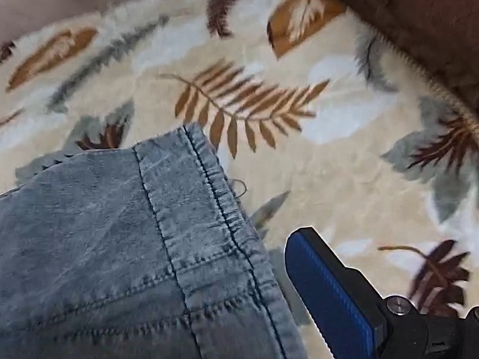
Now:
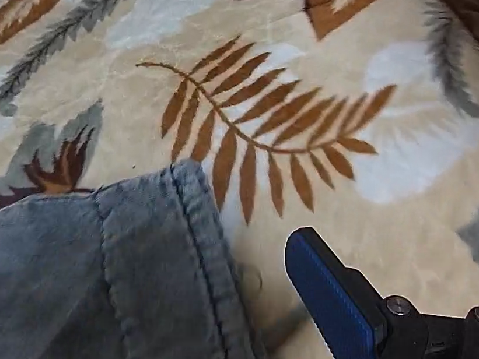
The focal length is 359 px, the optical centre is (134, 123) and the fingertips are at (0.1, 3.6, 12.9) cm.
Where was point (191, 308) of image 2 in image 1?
[202, 199]
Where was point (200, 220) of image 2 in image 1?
[204, 150]
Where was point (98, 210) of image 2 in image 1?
[136, 156]
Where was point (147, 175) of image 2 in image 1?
[169, 132]
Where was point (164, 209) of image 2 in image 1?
[181, 148]
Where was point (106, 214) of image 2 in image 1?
[141, 158]
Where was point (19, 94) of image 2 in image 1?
[68, 100]
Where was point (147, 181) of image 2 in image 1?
[169, 134]
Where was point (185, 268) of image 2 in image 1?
[196, 178]
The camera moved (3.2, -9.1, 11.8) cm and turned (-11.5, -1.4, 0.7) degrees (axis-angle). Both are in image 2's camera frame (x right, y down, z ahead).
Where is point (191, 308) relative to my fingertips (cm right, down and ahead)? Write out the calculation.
Same point in image 1: (202, 199)
Lens distortion: too large to triangulate
Depth by eye ≈ 16.4 cm
Right of the camera ≈ 2.9 cm
Down from the camera ≈ 9.4 cm
From the fingertips = (right, down, depth) − fingertips = (2.9, 9.4, 16.4) − (0.1, 3.6, 12.9) = (2.8, 5.8, 3.5) cm
Would closing now pinch that exact spot? no
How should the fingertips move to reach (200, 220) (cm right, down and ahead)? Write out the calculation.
Same point in image 1: (204, 150)
Lens distortion: small
Corrected for the turn = (204, 150) rotated by (11.5, 1.4, -0.7) degrees = (213, 77)
Disparity in y = 77 − 220 = -143 px
Pixels from centre = 77 − 123 = -46 px
Depth = (focal length × move down − pixels from centre × move ahead) / disparity = (359 × (-9.1) − (-46) × 11.8) / (-143) = (-3266.9 − (-542.8)) / (-143) = -2724.1 / (-143) = 19.0 cm
Right of the camera ≈ 3.7 cm
Down from the camera ≈ 5.3 cm
From the fingertips = (right, down, depth) − fingertips = (3.7, 5.3, 19.0) − (0.1, 3.6, 12.9) = (3.6, 1.7, 6.1) cm
Would closing now pinch that exact spot? no
